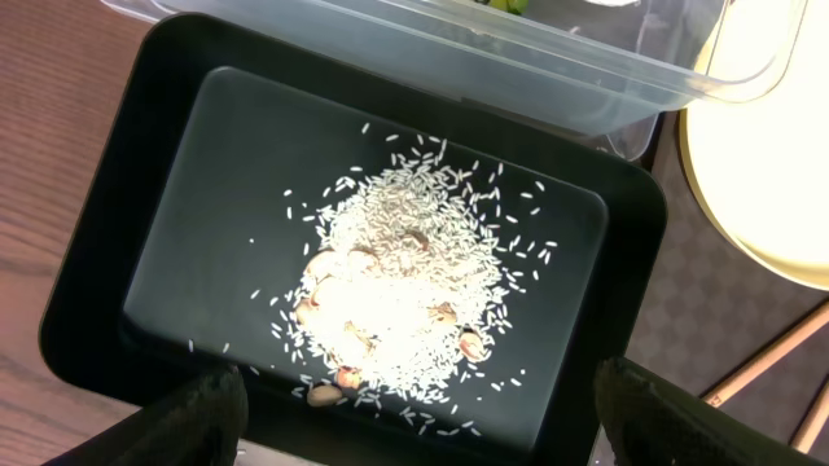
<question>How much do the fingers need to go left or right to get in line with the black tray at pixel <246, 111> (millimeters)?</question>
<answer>97 millimeters left.</answer>
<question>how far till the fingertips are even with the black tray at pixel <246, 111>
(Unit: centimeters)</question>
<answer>17.3 centimeters in the pointing direction.</answer>
